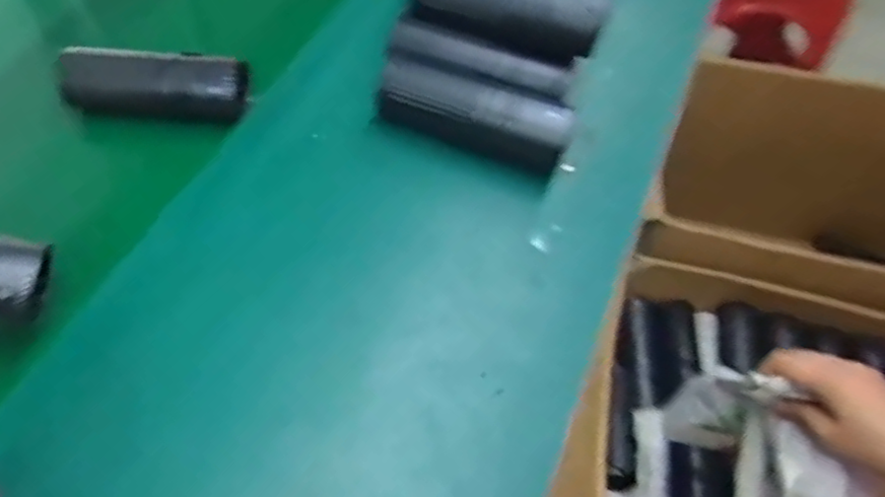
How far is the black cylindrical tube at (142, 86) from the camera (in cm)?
57.1
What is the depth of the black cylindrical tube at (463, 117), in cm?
54.3
